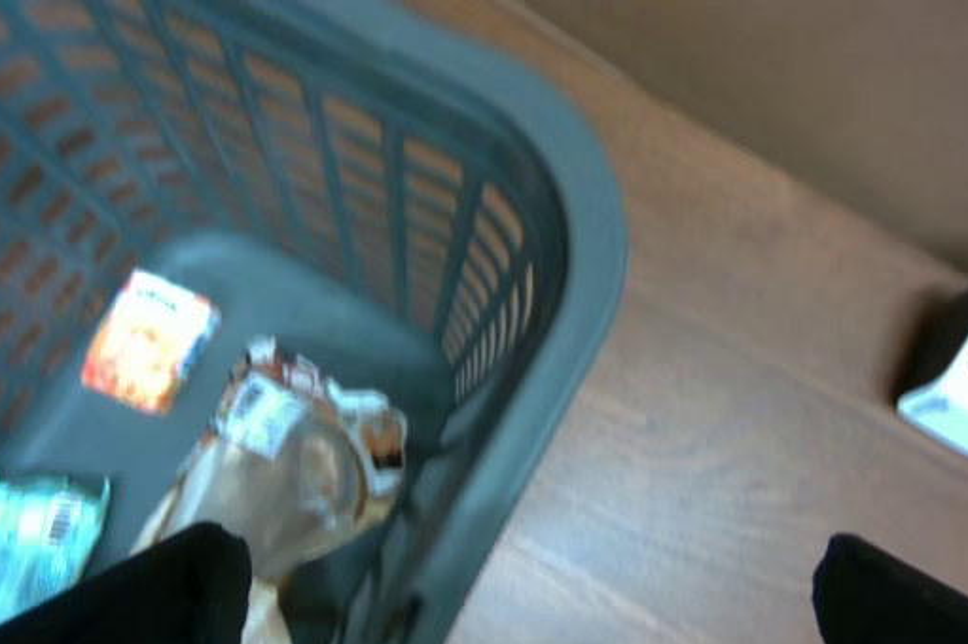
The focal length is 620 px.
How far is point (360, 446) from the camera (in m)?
0.36
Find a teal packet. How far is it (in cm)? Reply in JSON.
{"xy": [25, 523], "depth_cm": 35.0}
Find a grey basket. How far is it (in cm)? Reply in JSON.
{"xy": [290, 152], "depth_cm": 28.1}
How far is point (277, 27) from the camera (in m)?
0.21
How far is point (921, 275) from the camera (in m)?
0.53
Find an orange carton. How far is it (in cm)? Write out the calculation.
Pixel: (160, 322)
Edges: (116, 399), (180, 287)
Span in pixels = √((180 − 116)² + (399 − 287)²) = 129 px
True span ≈ 7.8 cm
Depth = focal length × true span ÷ span in pixels = 620 × 7.8 ÷ 129 = 37.5 cm
